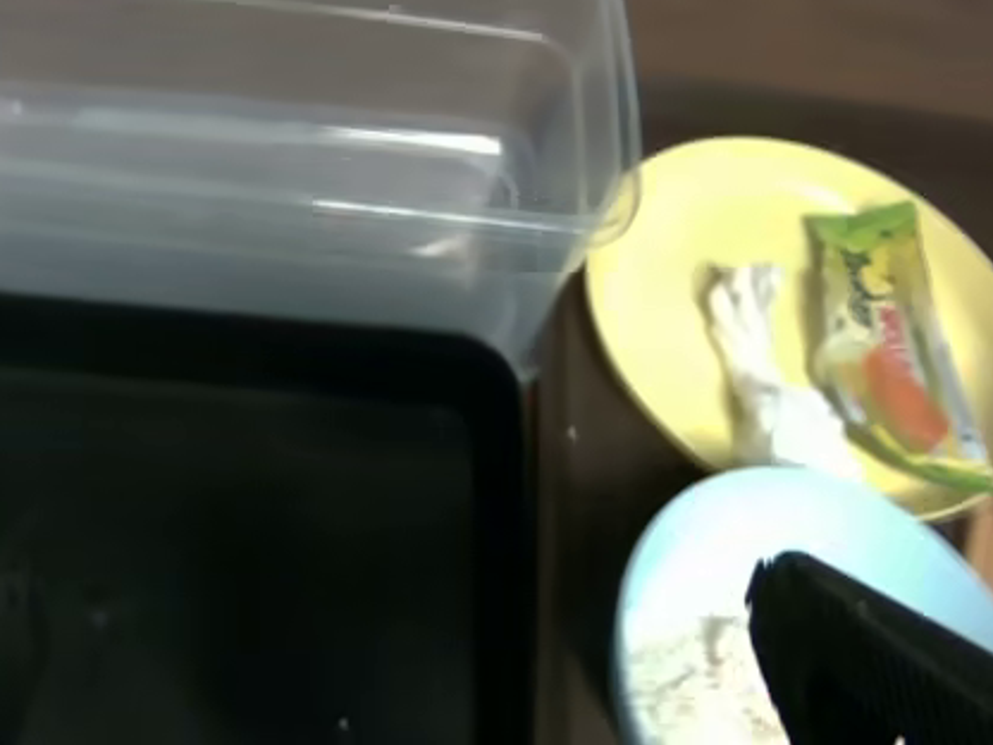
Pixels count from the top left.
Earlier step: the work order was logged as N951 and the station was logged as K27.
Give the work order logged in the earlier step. N951
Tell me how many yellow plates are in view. one
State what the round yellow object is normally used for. serving or holding food
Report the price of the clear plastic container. I can't tell its price from the photo.
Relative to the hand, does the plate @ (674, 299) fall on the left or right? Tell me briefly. I'm going with right.
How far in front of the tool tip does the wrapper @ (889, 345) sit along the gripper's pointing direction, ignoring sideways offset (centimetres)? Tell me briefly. 20.8 cm forward.
